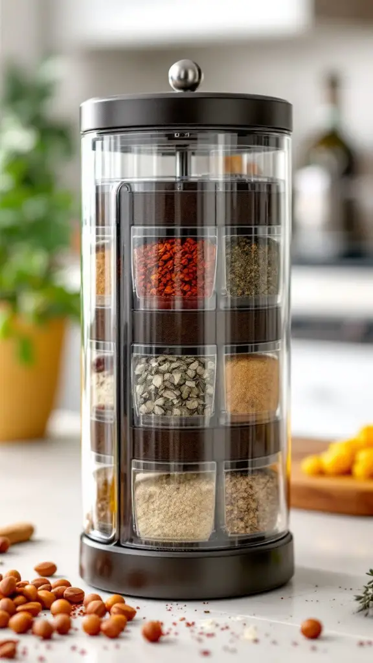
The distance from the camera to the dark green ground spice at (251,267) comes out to 817 mm.
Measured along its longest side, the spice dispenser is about 297 mm.
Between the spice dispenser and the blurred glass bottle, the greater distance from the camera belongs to the blurred glass bottle.
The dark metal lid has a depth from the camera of 794 mm.
